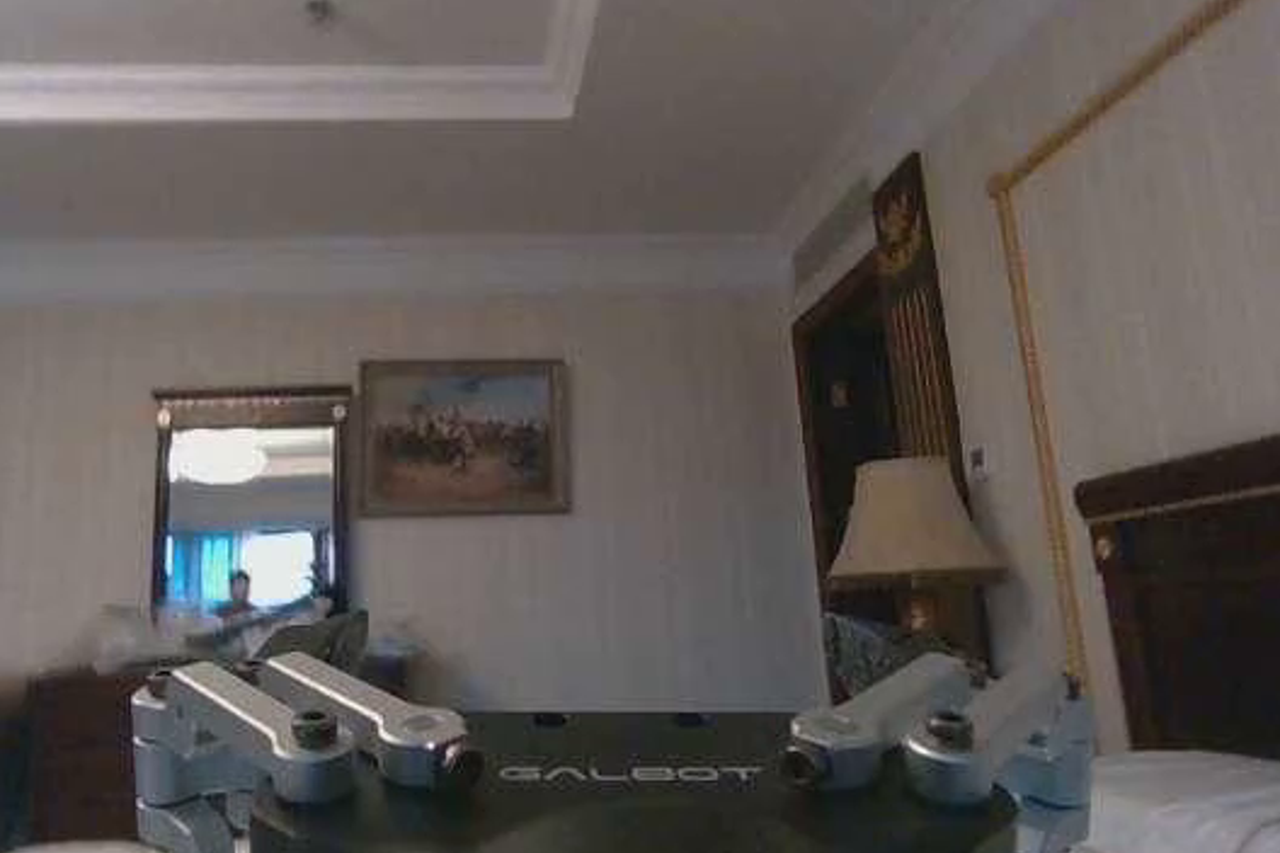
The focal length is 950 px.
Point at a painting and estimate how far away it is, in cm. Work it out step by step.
Position in the image: (456, 434)
Edges: (360, 438), (566, 438)
Size in the image = 566 − 360 = 206 px
Actual size ≈ 80.3 cm
Depth = focal length × actual size / size in the image = 950 × 80.3 / 206 = 370.3 cm
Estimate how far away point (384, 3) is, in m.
2.577
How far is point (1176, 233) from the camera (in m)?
1.807
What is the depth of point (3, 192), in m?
3.274
